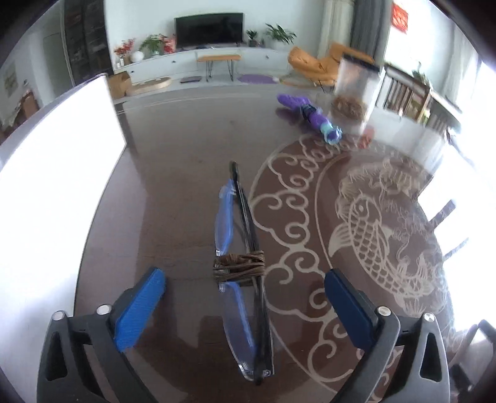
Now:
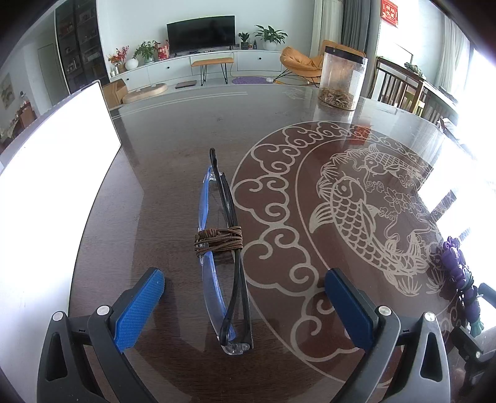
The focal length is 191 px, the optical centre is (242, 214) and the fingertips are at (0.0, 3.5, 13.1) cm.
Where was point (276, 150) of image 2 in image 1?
[294, 163]
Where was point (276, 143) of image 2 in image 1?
[294, 155]
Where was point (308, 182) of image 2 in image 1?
[327, 200]
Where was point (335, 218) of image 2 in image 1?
[353, 241]
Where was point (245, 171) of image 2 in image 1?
[263, 185]
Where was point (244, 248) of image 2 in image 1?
[265, 273]
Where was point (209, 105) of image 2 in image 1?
[222, 106]
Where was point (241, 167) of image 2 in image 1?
[259, 180]
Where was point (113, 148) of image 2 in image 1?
[118, 147]
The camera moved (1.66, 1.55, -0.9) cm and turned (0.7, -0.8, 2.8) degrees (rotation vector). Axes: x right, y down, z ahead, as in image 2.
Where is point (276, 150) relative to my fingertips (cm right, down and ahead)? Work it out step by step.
Match in image 1: (294, 163)
Lens distortion: small
With the camera's turn undone = (294, 163) rotated by (-0.7, 0.8, -2.8) degrees = (294, 163)
Shift in x = 294 - 276 = 18 px
Pixels from centre = 294 - 242 = 52 px
Depth = (focal length * move right - pixels from centre * move ahead) / shift = (191 * 1.66 - 52 * (-0.9)) / 18 = (317.06 - (-46.8)) / 18 = 363.86 / 18 = 20.2 cm
Right of the camera ~ 3.8 cm
Down from the camera ~ -7.2 cm
From the fingertips = (right, down, depth) - fingertips = (3.8, -7.2, 20.2) - (0.0, 3.5, 13.1) = (3.8, -10.7, 7.1) cm
Between the fingers? no
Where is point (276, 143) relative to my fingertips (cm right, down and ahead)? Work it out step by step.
Match in image 1: (294, 155)
Lens distortion: small
With the camera's turn undone = (294, 155) rotated by (-0.7, 0.8, -2.8) degrees = (294, 155)
Shift in x = 294 - 276 = 18 px
Pixels from centre = 294 - 242 = 52 px
Depth = (focal length * move right - pixels from centre * move ahead) / shift = (191 * 1.66 - 52 * (-0.9)) / 18 = (317.06 - (-46.8)) / 18 = 363.86 / 18 = 20.2 cm
Right of the camera ~ 3.9 cm
Down from the camera ~ -8.0 cm
From the fingertips = (right, down, depth) - fingertips = (3.9, -8.0, 20.2) - (0.0, 3.5, 13.1) = (3.9, -11.5, 7.1) cm
Between the fingers? no
